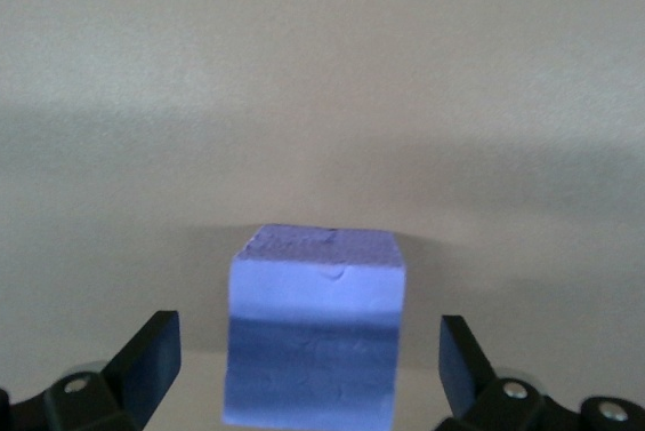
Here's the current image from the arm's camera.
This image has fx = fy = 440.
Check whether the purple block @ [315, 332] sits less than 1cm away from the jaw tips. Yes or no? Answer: No.
